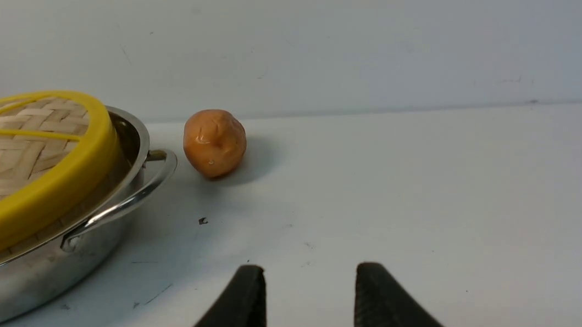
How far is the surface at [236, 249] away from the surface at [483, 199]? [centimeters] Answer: Roughly 21.2 cm
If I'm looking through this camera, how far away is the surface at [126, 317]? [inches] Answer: Roughly 14.2 in
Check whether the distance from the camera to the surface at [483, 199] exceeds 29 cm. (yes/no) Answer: Yes
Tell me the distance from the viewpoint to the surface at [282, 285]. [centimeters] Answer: Roughly 36.7 cm
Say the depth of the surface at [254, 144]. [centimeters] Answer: Roughly 55.2 cm
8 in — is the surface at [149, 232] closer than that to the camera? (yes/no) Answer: No
